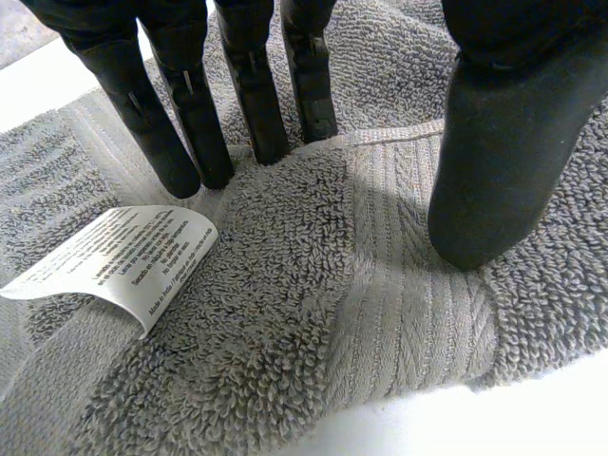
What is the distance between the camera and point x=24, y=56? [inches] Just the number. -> 17.7
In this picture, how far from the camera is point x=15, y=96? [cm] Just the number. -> 38.4
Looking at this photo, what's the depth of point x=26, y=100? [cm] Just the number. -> 37.3
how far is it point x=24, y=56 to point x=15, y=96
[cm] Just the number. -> 10.8
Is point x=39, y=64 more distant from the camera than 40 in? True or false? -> False.
